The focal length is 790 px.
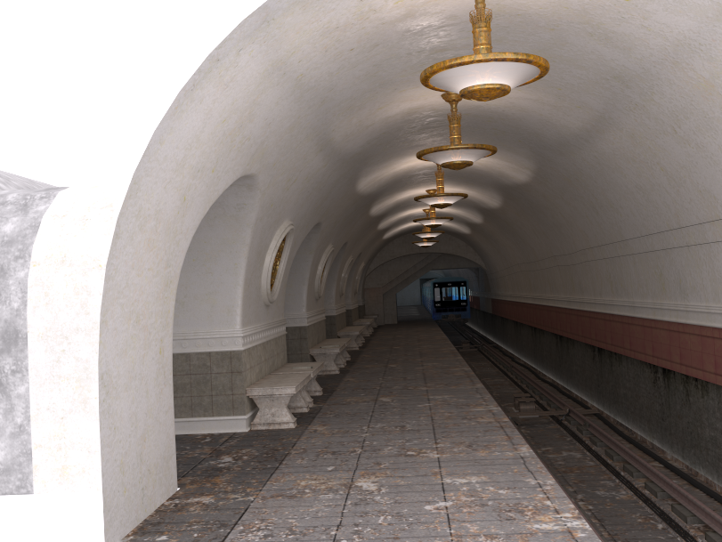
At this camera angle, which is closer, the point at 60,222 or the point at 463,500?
the point at 463,500

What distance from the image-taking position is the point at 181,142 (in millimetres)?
5700

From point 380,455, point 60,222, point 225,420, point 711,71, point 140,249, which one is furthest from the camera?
point 225,420

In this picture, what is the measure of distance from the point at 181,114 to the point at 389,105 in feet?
15.4

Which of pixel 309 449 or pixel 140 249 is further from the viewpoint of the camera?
pixel 309 449

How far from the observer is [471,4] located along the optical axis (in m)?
6.75

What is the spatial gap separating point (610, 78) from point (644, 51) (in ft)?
3.34

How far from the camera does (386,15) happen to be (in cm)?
657

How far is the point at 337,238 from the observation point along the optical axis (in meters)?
17.8

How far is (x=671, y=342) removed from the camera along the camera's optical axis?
1081 cm

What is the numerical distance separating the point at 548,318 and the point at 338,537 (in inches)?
629

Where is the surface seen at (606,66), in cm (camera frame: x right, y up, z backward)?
(241, 201, -775)

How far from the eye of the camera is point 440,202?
1448 cm

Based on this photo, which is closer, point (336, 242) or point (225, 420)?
point (225, 420)

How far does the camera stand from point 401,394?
39.3 ft

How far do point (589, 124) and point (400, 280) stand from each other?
25.9 m

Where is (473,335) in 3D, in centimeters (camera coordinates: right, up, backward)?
(536, -306, -3769)

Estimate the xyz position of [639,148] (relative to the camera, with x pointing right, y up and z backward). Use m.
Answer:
(3.28, 1.45, -9.28)

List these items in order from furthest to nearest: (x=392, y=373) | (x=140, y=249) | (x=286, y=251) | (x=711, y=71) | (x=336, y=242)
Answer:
(x=336, y=242)
(x=392, y=373)
(x=286, y=251)
(x=711, y=71)
(x=140, y=249)

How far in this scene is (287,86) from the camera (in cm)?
690

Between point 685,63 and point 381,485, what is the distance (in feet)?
14.5

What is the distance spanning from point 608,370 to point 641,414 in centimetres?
207

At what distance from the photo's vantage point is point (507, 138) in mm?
12291
